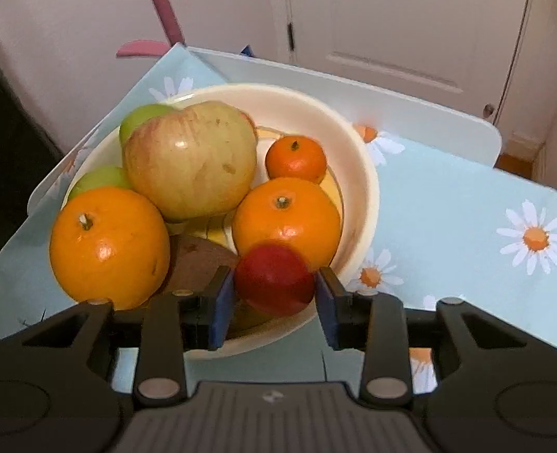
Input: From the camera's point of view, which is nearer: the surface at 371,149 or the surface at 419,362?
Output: the surface at 419,362
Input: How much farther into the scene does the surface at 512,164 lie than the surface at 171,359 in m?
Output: about 1.095m
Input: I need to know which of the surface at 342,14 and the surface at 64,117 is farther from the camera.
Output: the surface at 342,14
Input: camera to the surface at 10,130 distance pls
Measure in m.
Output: about 0.437m
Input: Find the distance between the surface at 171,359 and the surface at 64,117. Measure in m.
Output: about 0.791m
